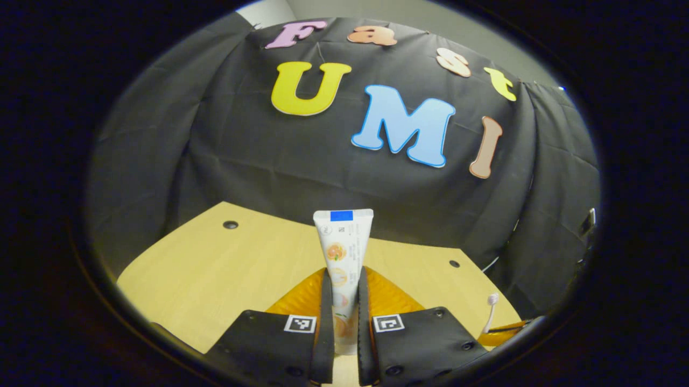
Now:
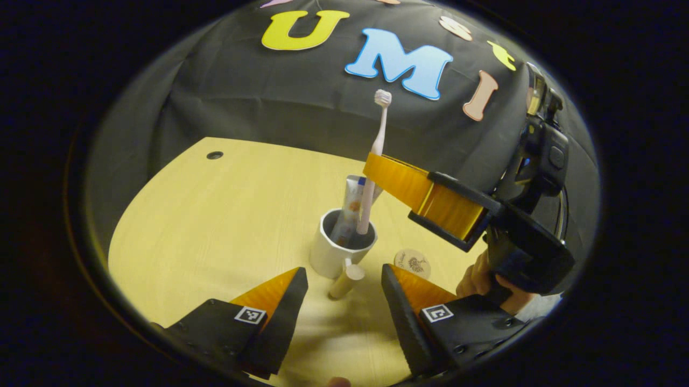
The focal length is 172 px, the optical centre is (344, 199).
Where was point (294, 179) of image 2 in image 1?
[304, 258]
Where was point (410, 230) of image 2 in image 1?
hidden
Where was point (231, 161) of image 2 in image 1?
[245, 233]
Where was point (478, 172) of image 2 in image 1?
[487, 231]
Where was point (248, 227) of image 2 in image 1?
[260, 300]
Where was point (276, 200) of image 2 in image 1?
[286, 278]
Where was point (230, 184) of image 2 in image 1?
[244, 256]
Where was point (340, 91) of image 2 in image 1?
[348, 166]
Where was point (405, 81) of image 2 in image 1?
[409, 151]
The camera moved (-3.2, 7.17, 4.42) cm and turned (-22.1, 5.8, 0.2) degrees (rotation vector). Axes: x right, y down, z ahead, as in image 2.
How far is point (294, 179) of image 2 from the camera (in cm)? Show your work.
Same point in image 1: (304, 258)
Lens distortion: too large to triangulate
Depth: about 47.1 cm
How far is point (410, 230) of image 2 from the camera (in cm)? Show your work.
Same point in image 1: hidden, so can't triangulate
Depth: about 44.6 cm
